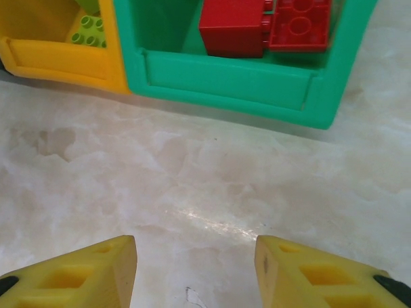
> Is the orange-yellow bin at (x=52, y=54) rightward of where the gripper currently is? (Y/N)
N
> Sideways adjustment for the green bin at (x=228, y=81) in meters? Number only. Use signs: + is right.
0.018
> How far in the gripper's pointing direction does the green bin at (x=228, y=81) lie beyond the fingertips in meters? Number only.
0.076
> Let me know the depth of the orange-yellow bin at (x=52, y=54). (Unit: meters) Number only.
0.187
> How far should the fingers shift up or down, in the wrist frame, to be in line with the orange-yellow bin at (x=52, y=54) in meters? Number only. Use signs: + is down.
-0.051
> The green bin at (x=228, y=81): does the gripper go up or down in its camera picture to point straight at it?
up
